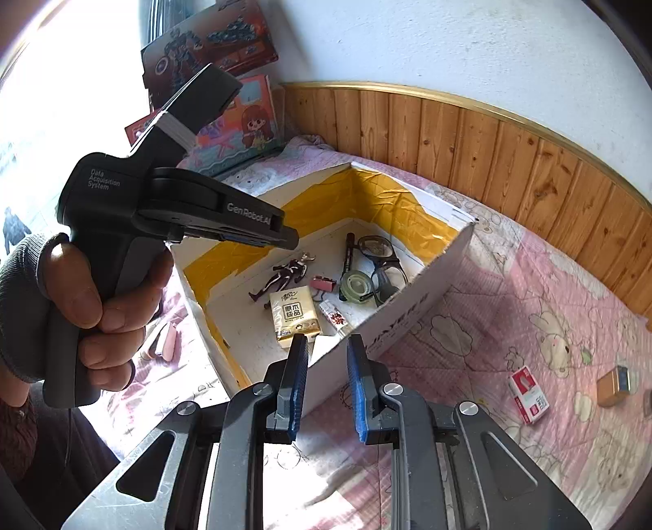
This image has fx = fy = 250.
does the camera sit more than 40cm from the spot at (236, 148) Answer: yep
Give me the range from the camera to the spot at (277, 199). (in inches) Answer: 13.2in
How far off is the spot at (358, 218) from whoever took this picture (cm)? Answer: 43.7cm
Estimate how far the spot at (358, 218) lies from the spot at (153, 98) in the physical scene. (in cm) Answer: 78.9cm
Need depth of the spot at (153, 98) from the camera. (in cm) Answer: 51.5cm
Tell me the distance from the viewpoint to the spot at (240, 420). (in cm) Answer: 6.3cm
